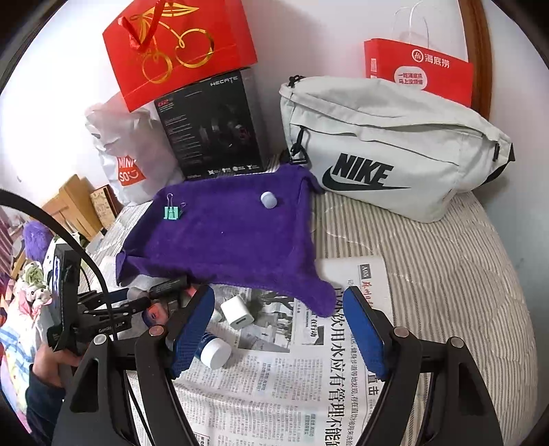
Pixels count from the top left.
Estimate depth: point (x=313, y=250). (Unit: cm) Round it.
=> 27 centimeters
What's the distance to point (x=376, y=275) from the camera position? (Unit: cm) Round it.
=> 23 centimeters
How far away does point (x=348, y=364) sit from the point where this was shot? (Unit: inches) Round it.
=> 7 inches
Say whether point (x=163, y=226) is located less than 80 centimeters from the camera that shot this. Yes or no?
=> yes
